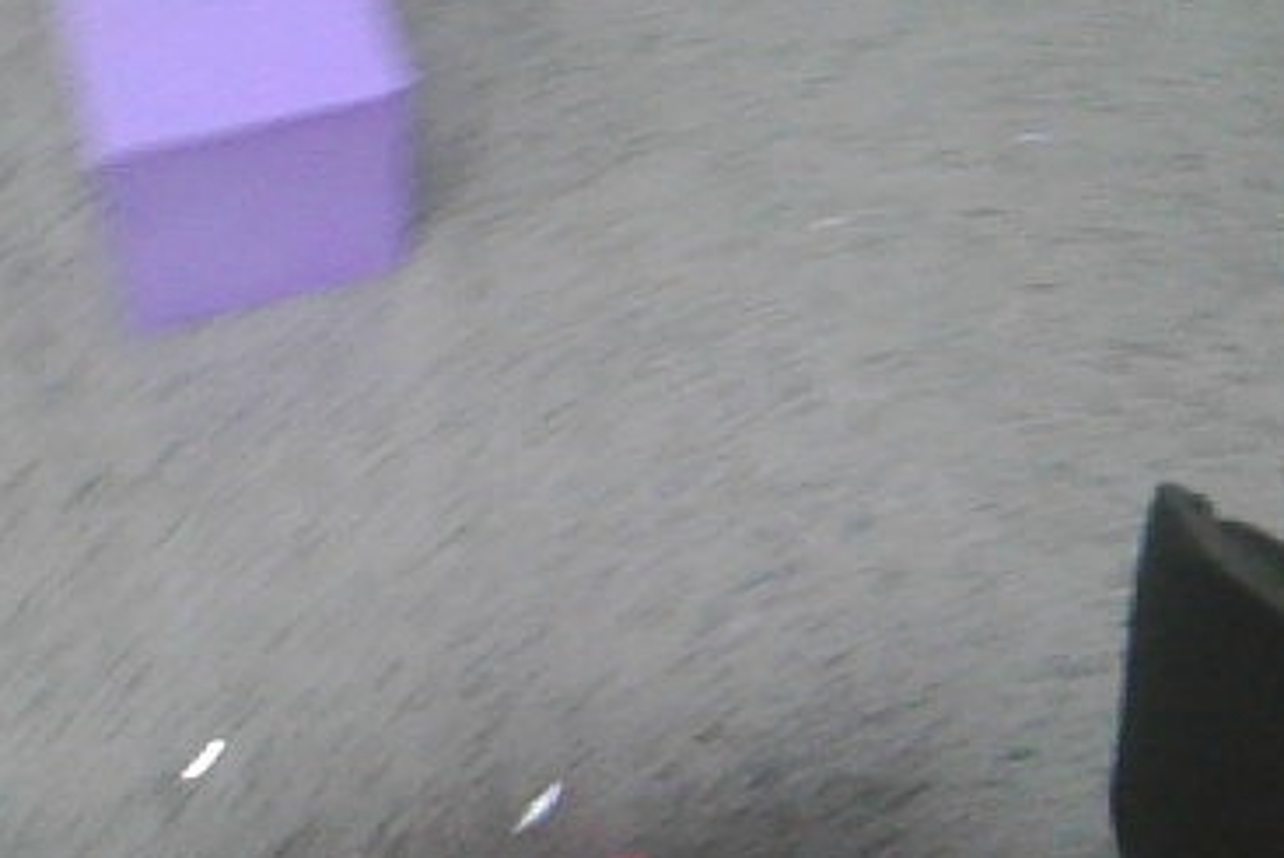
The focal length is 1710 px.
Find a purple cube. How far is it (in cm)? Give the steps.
Pixel: (232, 36)
Opposite edges: (83, 135), (412, 67)
Span in the image = sqrt((412 - 83)**2 + (135 - 67)**2) = 336 px
Actual span ~ 6.5 cm
Distance from the camera = focal length * actual span / span in the image = 1710 * 6.5 / 336 = 33.1 cm
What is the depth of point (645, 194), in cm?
40.1
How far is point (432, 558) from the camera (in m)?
0.345
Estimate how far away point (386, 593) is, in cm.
34.1
